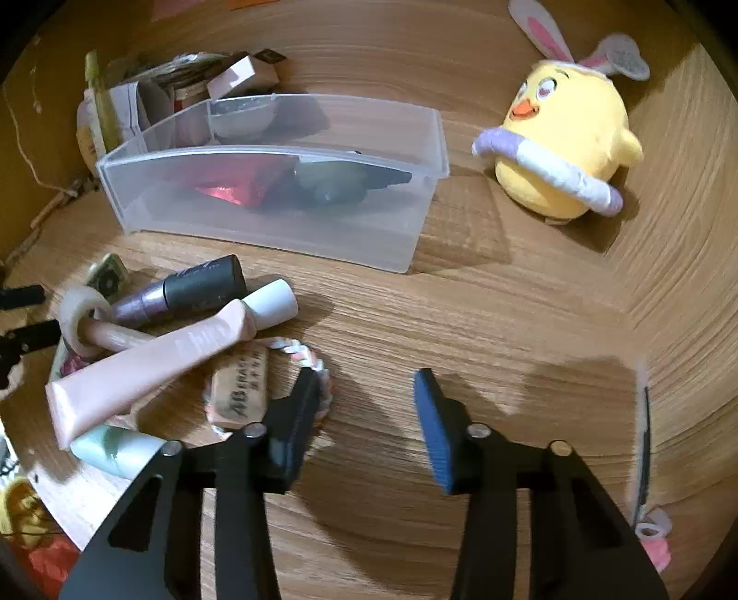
Q1. distance camera the point at (x=477, y=469)
A1. Roughly 63 millimeters from the viewpoint.

Q2. Estimate the distance that separates the point at (x=467, y=360) and the point at (x=310, y=68).
A2. ~397 millimeters

Q3. how far away is the point at (x=467, y=360) from the camera in this shot
A3. 143 millimeters from the camera.

Q4. Between the point at (x=401, y=378) and the point at (x=288, y=90), which is further from where the shot was taken?
A4. I'd go with the point at (x=288, y=90).

Q5. What's the depth of the point at (x=530, y=105) in this frame?
A5. It's about 179 millimeters away.

Q6. How far away does the point at (x=310, y=68) sit from the point where this was shot?
A6. Maybe 280 millimeters.

Q7. please estimate depth for the point at (x=499, y=306)
A7. Close to 168 millimeters.

